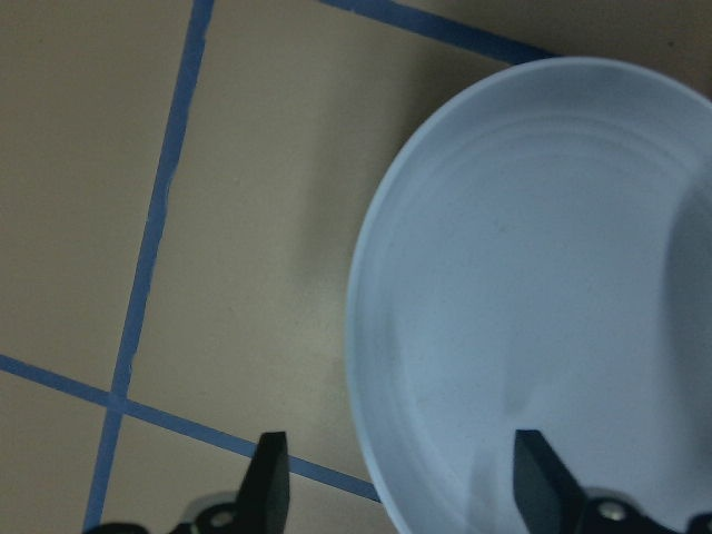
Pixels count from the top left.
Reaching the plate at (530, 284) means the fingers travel 5.7 cm right, 4.5 cm up and 5.7 cm forward.
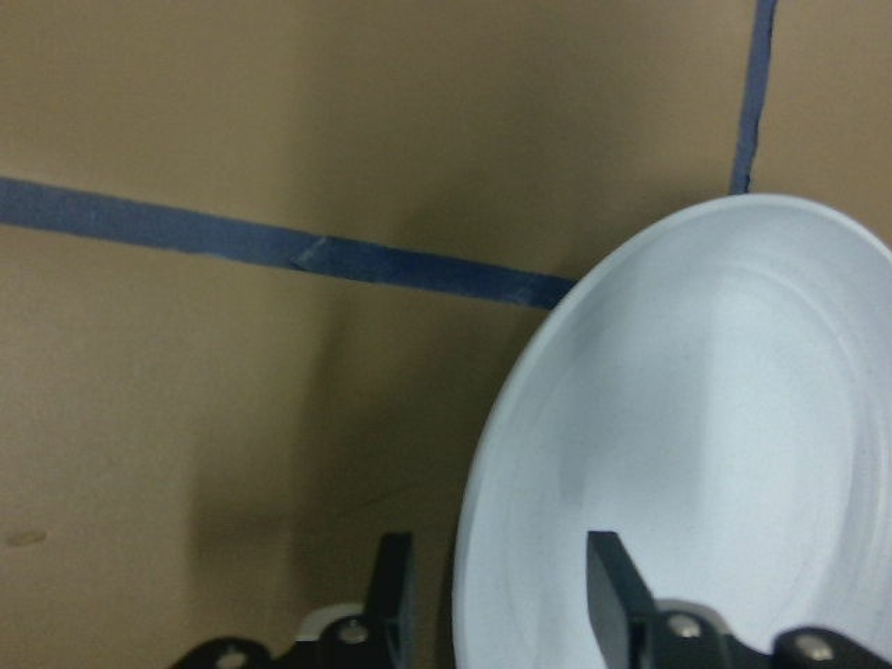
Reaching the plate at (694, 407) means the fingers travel 6.7 cm right, 2.8 cm up and 5.5 cm forward.
